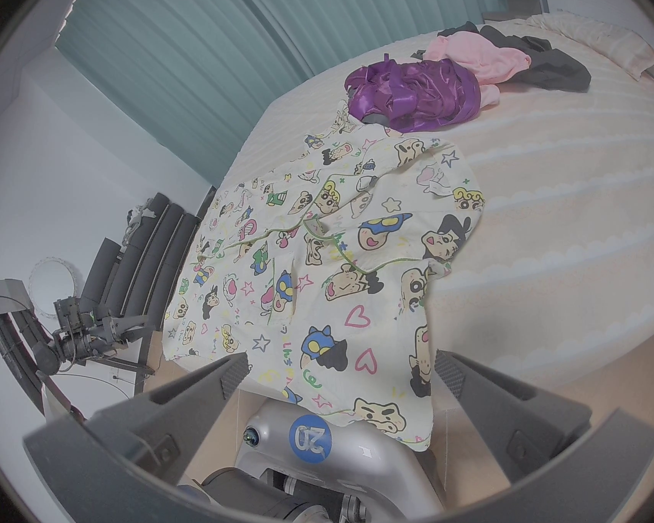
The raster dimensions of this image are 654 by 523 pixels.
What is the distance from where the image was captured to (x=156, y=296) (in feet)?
4.651

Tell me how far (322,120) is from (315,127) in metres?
0.027

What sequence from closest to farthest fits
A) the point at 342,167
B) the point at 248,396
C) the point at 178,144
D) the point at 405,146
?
the point at 405,146 → the point at 342,167 → the point at 248,396 → the point at 178,144

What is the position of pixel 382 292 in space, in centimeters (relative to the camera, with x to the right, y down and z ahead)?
(5.2, 2.9, 18.0)

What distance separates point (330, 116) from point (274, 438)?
77.6cm

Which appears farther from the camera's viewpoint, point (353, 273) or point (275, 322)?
point (275, 322)

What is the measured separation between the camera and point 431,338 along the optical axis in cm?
14.7

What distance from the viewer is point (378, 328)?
0.164 m

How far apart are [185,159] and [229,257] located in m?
2.221

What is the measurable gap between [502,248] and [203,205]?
2484 millimetres

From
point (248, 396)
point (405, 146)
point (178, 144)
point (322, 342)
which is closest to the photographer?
point (322, 342)

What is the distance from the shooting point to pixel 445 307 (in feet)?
0.496

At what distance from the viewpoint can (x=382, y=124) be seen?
28.9cm

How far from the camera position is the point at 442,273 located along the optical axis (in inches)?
6.14

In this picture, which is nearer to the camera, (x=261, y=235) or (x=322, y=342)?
(x=322, y=342)

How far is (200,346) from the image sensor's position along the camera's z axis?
0.290 meters

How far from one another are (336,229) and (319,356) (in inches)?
5.89

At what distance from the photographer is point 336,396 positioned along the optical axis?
0.552ft

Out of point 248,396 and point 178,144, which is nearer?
point 248,396

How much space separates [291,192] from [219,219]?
0.281 m

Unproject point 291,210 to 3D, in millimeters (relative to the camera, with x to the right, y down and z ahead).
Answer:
(-59, -84, 320)

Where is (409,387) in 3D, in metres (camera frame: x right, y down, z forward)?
(0.067, 0.103, 0.138)

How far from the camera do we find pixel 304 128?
0.496 meters
